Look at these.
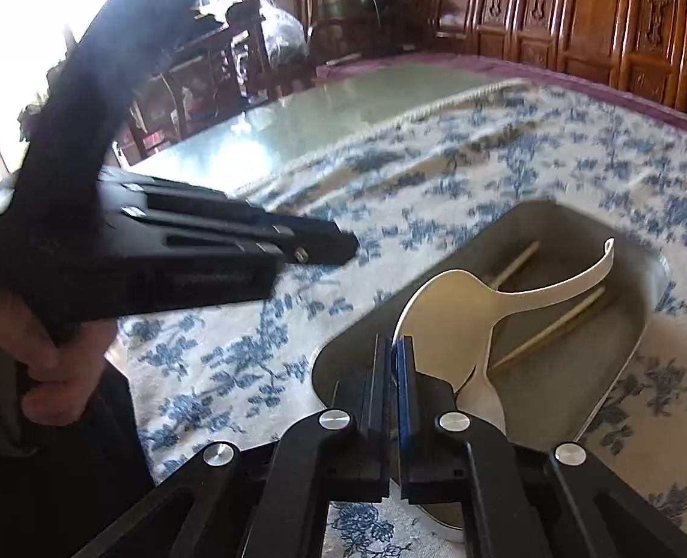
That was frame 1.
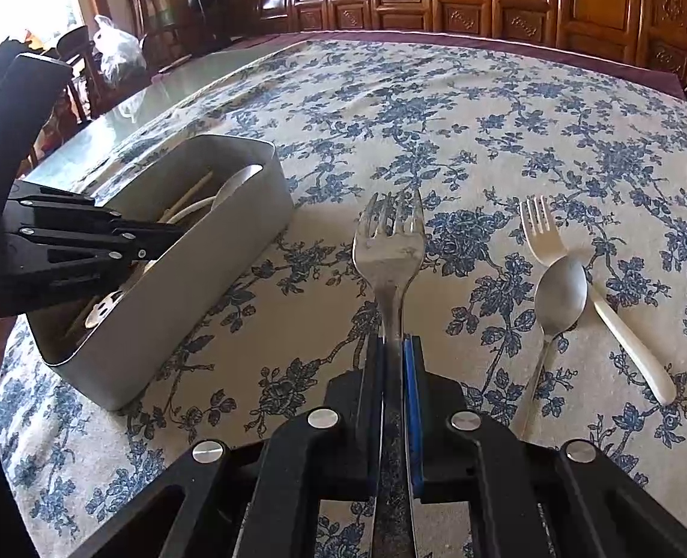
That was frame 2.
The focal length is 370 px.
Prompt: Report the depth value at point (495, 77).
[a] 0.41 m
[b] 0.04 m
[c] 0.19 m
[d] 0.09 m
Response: [a] 0.41 m

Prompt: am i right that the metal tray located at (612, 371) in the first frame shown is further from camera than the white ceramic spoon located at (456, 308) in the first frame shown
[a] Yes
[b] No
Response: [a] Yes

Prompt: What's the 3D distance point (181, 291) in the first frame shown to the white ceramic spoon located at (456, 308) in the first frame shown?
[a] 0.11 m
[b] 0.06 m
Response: [a] 0.11 m

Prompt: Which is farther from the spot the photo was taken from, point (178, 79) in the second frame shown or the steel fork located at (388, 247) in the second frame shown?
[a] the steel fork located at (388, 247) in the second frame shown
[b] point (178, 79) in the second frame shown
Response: [b] point (178, 79) in the second frame shown

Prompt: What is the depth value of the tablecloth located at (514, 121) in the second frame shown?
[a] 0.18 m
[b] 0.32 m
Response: [b] 0.32 m

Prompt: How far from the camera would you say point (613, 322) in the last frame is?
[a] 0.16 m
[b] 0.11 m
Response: [a] 0.16 m

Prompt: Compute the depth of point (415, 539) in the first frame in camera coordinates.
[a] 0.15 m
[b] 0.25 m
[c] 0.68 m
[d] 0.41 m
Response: [a] 0.15 m

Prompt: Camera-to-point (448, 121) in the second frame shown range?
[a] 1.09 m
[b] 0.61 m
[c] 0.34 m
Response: [c] 0.34 m

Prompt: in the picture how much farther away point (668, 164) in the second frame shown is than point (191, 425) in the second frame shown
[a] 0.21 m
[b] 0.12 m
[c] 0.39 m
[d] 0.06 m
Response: [d] 0.06 m

